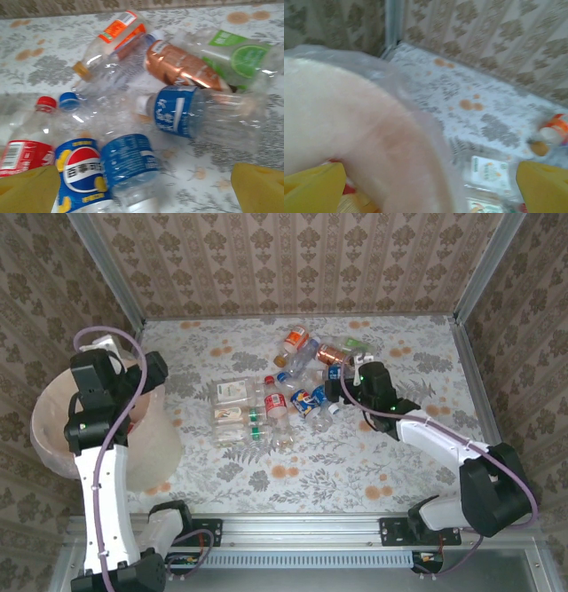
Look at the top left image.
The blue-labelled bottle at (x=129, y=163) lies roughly 88 millimetres from the fingertips.
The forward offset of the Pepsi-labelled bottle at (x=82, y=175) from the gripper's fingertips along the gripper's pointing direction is 68 millimetres.
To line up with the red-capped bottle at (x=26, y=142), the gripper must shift left.
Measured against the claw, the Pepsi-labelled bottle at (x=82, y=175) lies left.
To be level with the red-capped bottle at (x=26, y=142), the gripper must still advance 113 millimetres.
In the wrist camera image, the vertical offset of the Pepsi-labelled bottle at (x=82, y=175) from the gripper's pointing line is 75 millimetres down.
